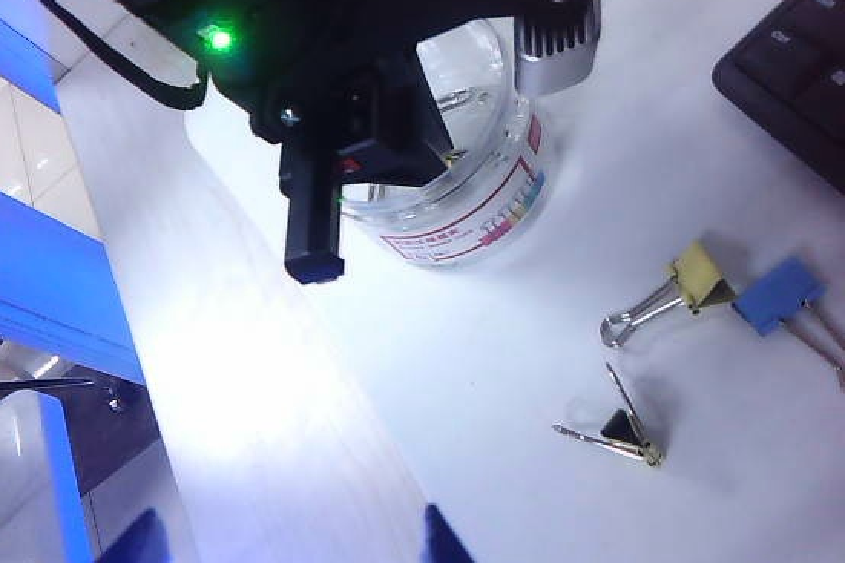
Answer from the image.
If the image were rotated a full 360 degrees, which side would the dark clip @ 621,428 be on, right or left?
right

Turn the picture a quarter turn counterclockwise: would the dark clip @ 621,428 be below or above the blue clip @ 781,298?
below

